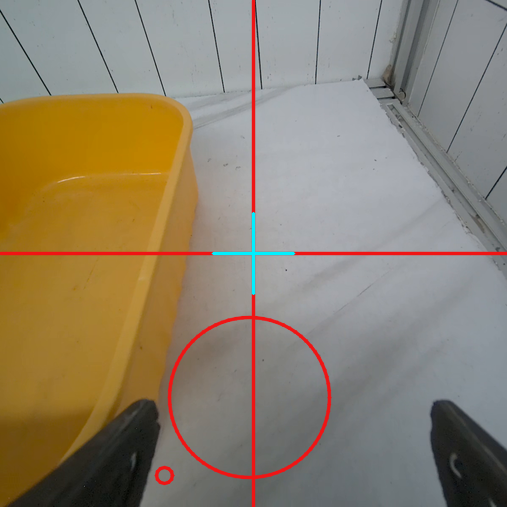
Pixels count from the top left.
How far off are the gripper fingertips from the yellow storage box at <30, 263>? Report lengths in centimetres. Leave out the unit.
21.9
